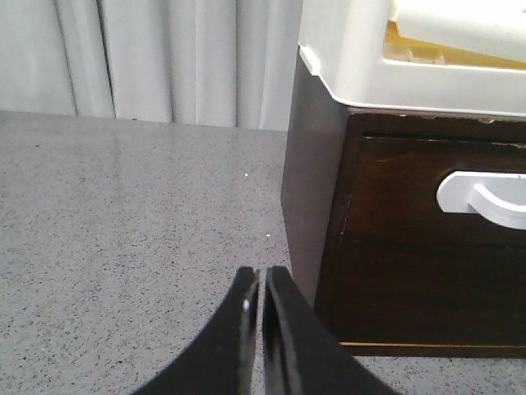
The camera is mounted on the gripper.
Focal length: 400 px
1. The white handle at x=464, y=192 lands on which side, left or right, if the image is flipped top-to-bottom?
right
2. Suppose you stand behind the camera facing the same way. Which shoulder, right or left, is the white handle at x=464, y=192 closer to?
right
